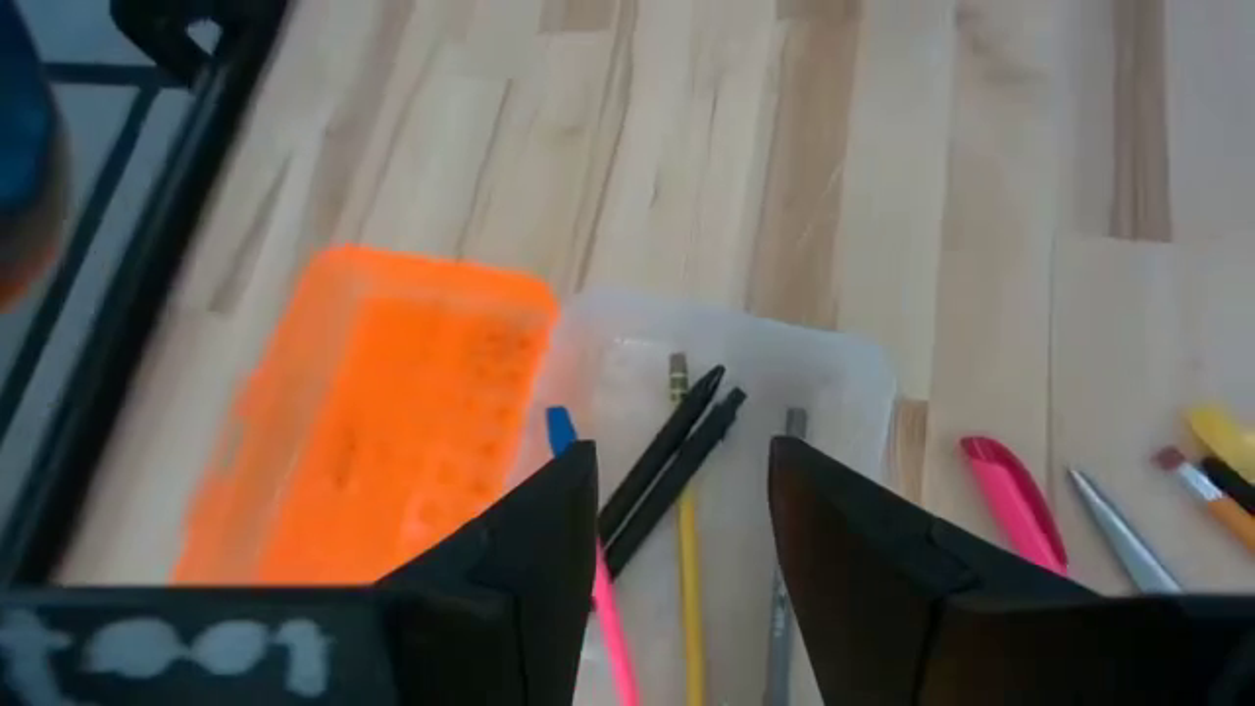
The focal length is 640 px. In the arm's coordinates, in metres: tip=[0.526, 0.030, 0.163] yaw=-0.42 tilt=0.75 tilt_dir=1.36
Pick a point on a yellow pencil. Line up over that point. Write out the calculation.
Yellow pencil: at (687, 559)
Where the gripper would land: (735, 552)
Offset right in the picture ≈ -0.018 m
Offset up in the picture ≈ -0.003 m
Picture right, in the arm's axes = (cos(yaw), sin(yaw)) = (cos(-0.42), sin(-0.42)) = (0.913, -0.408)
Picture up, in the arm's axes = (-sin(yaw), cos(yaw)) = (0.408, 0.913)
Move = offset right · picture right + offset up · picture up = -0.018 · (0.913, -0.408) + (-0.003) · (0.408, 0.913) = (-0.018, 0.005) m
New position = tip + move = (0.526, 0.030) + (-0.018, 0.005) = (0.508, 0.035) m
Length of the move = √((-0.018)² + 0.005²) = 0.019 m
Lined up to begin with (within 0.02 m)? 0.019 < 0.02, so yes
